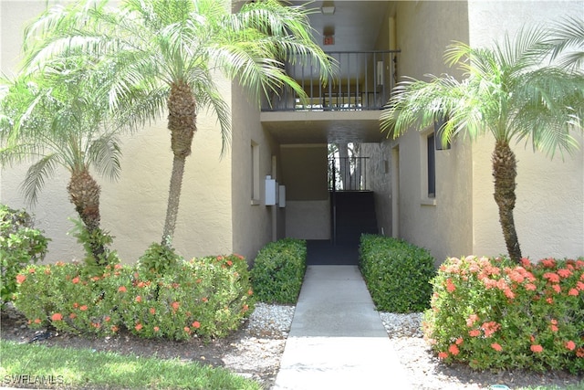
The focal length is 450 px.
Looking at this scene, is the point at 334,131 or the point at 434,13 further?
the point at 334,131

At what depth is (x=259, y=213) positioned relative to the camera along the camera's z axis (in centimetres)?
929

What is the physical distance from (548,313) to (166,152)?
17.9 feet

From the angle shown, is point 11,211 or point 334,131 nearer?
point 11,211

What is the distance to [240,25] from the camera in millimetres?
4992

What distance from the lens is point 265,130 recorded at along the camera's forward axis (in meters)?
10.2

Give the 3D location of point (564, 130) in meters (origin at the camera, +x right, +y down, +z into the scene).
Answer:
(2.67, -0.63, 4.38)

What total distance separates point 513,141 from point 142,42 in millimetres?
4764

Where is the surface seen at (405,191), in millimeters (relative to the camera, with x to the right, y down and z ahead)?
(2377, -76, 9352)

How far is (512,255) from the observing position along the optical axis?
16.2 feet

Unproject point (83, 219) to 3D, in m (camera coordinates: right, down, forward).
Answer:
(-2.67, 0.32, 5.72)

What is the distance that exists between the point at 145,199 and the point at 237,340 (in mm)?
2778

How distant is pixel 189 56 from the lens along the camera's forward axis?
16.9 ft

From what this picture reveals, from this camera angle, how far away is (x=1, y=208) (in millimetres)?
6098

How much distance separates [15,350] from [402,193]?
294 inches

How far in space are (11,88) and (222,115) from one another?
8.18ft

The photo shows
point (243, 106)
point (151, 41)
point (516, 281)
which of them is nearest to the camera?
point (516, 281)

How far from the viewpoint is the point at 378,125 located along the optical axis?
9977 millimetres

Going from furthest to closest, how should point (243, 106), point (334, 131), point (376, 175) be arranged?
point (376, 175), point (334, 131), point (243, 106)

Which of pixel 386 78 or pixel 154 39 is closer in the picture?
pixel 154 39

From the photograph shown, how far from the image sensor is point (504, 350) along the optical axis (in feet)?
13.9

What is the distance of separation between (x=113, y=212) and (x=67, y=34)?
2.99 meters

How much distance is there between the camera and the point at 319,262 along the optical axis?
10.8 metres
